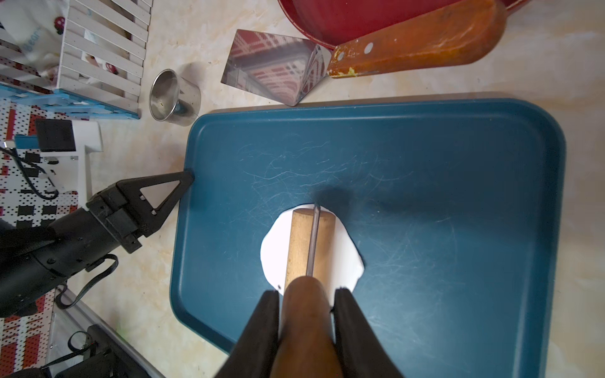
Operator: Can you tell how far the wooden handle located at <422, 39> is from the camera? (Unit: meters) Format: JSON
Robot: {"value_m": 0.111}
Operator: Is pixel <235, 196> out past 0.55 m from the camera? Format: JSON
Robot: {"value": false}
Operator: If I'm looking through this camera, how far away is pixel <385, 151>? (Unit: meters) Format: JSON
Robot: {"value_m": 0.192}
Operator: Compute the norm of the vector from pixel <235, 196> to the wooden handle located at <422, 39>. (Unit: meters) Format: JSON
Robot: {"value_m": 0.233}
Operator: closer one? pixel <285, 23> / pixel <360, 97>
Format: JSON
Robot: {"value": "pixel <360, 97>"}
